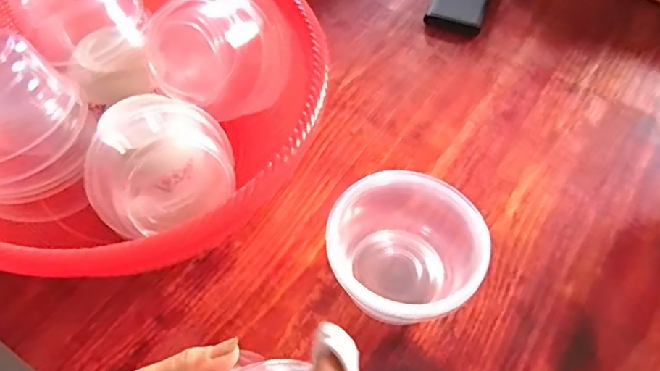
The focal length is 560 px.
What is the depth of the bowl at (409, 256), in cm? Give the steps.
Edge pixels: (325, 247), (491, 247)
True size: about 12.8 cm
Size in the image = 491 - 325 = 166 px
Distance = focal length * true size / size in the image = 560 * 12.8 / 166 = 43.2 cm
